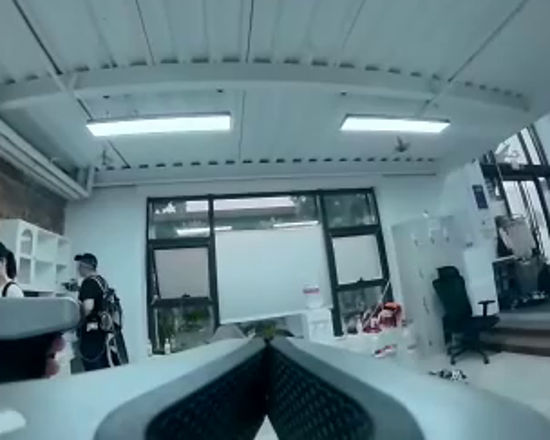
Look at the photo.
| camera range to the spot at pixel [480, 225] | 4.06 m |
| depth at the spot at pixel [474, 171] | 4.30 m |
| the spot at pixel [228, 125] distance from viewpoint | 2.08 m |
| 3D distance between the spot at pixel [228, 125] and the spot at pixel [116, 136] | 1.44 m |
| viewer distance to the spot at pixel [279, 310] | 3.62 m |
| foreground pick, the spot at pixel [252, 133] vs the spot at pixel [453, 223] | the spot at pixel [252, 133] |
